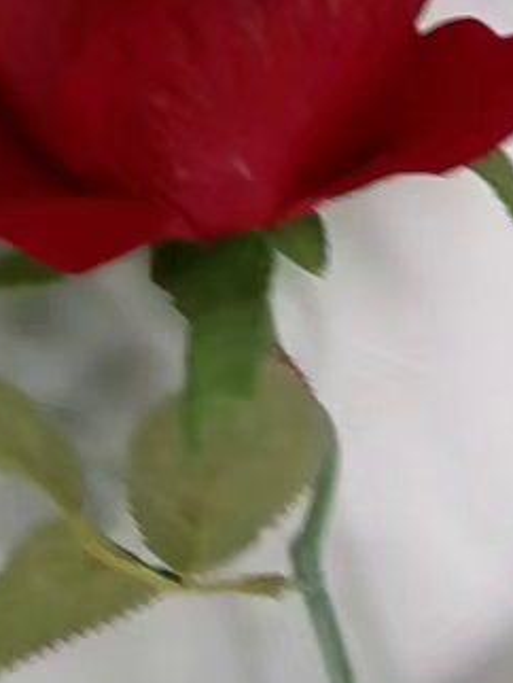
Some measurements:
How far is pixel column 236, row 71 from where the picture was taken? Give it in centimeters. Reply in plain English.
It's roughly 8 centimetres from the lens.
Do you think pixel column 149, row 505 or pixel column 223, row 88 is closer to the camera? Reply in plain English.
Going with pixel column 223, row 88.
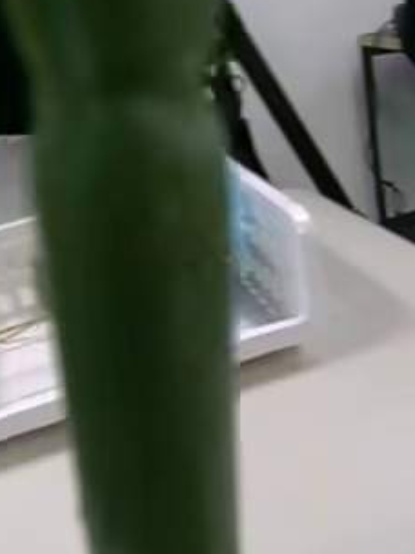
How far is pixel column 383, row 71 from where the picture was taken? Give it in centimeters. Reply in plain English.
It's roughly 248 centimetres from the lens.
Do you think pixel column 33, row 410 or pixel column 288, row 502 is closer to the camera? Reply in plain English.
Going with pixel column 288, row 502.
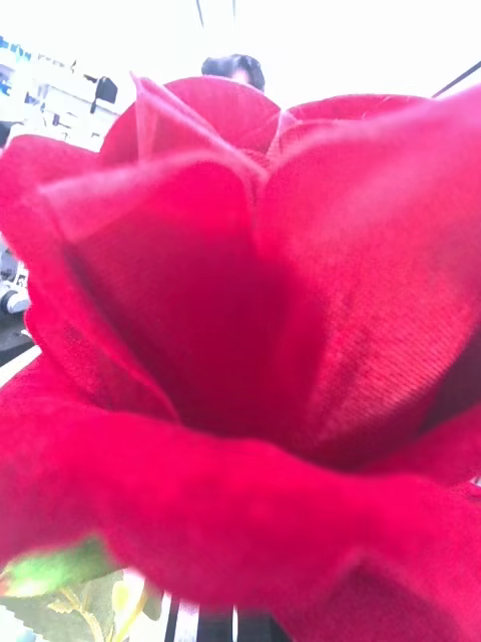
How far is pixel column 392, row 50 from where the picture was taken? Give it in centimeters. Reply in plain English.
It's roughly 289 centimetres from the lens.
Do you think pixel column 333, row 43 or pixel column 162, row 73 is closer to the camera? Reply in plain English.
Going with pixel column 333, row 43.
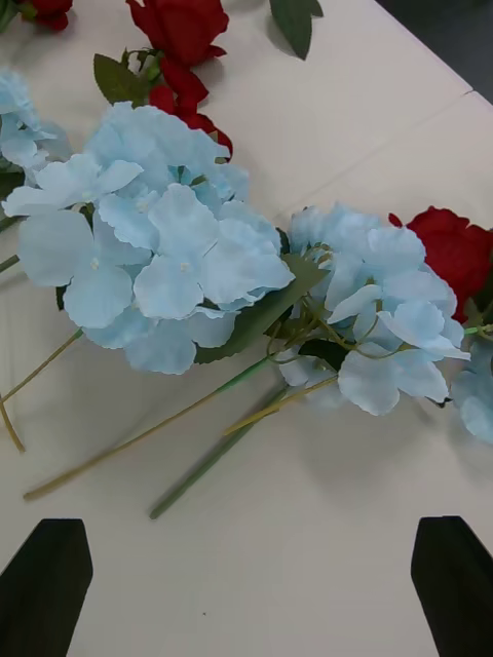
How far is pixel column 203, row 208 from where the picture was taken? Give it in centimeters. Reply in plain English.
It's roughly 20 centimetres from the lens.
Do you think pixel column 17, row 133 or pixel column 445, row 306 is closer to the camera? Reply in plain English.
Going with pixel column 445, row 306.
